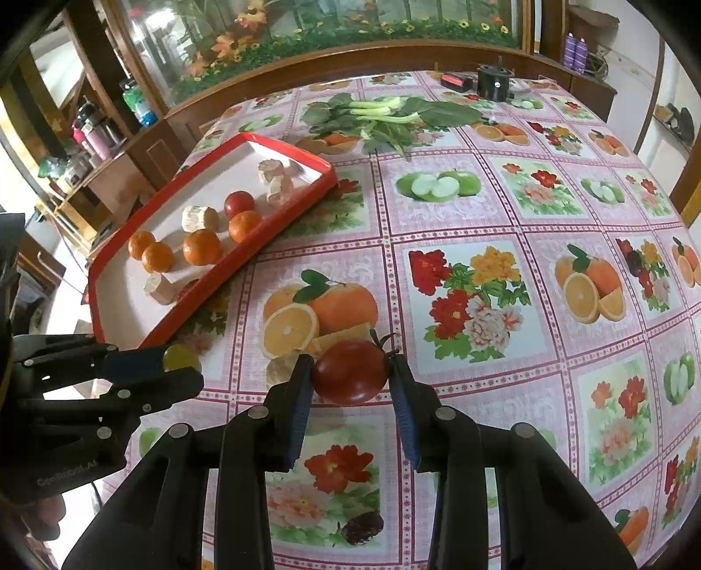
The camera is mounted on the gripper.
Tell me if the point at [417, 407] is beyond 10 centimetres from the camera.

No

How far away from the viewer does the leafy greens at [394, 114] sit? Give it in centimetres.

30.7 centimetres

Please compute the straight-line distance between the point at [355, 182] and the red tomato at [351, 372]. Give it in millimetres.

213 millimetres

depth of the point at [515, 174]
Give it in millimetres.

233 millimetres

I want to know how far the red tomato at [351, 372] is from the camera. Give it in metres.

0.103 metres

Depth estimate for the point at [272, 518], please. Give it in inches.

5.0 inches

